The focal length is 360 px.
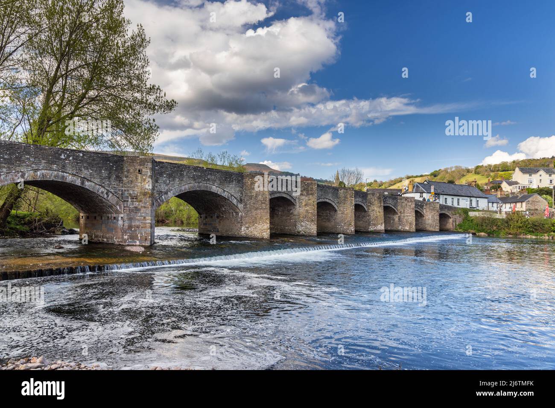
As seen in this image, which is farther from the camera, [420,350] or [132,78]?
[132,78]

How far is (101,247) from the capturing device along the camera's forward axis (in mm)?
17375

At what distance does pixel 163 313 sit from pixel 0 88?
16.2 meters

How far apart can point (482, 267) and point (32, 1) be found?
25279 millimetres

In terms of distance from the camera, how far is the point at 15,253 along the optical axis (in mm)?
14867

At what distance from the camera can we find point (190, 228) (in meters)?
37.4

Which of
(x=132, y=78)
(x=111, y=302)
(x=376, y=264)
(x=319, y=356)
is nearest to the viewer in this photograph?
(x=319, y=356)

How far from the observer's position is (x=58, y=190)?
18.1 m

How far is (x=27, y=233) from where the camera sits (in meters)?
23.7

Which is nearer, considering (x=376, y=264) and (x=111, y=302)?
(x=111, y=302)

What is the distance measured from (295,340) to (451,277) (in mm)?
9991

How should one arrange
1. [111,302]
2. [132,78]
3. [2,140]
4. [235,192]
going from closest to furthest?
[111,302] → [2,140] → [132,78] → [235,192]

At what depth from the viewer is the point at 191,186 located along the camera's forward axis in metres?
21.0

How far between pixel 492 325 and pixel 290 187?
843 inches

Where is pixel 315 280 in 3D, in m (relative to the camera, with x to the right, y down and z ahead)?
(1.36, 2.71, 12.71)

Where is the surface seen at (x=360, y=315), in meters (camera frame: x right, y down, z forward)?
(1.95, 2.62, 8.40)

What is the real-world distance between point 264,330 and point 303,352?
4.14 feet

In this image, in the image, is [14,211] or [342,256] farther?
[14,211]

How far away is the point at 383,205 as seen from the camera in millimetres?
41531

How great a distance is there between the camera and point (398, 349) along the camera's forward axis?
20.5ft

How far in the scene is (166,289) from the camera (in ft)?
34.3

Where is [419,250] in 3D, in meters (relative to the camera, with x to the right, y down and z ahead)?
(9.88, 3.22, 24.83)

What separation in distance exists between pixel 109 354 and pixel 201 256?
11055 mm
